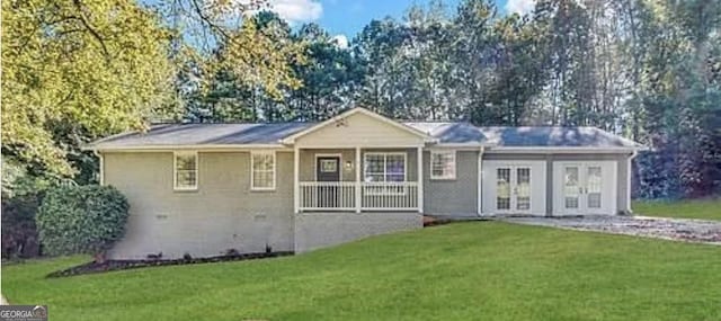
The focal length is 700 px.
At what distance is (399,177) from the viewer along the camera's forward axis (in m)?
18.2

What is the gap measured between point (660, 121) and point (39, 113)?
23393 millimetres

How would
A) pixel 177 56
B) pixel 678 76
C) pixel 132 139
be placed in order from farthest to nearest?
pixel 678 76 → pixel 132 139 → pixel 177 56

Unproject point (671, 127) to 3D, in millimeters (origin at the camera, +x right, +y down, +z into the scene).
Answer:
(11936, -1252, 26922)

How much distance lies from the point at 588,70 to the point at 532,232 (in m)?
18.6

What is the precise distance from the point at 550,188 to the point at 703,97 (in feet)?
35.4

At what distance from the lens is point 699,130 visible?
1035 inches

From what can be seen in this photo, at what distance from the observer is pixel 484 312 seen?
773 centimetres

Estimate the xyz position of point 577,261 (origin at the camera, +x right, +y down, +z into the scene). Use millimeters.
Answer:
(3205, 1498, 10383)

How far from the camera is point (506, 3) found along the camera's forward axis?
3189 centimetres

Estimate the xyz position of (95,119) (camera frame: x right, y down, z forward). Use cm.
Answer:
(-484, -74, 1283)

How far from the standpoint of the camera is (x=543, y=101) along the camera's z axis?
3078 cm

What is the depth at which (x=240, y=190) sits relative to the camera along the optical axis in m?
18.1

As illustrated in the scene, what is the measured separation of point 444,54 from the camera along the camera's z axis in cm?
3161

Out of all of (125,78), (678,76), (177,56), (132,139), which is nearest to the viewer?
(177,56)

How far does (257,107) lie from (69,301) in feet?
61.8

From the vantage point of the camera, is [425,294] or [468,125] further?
[468,125]

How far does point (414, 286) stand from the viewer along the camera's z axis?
945 cm

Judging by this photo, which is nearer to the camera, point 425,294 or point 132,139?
point 425,294

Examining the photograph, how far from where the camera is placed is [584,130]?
21266 millimetres

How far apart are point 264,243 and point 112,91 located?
8.25 meters

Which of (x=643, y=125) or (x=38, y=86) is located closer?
(x=38, y=86)

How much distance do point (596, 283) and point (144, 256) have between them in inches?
500
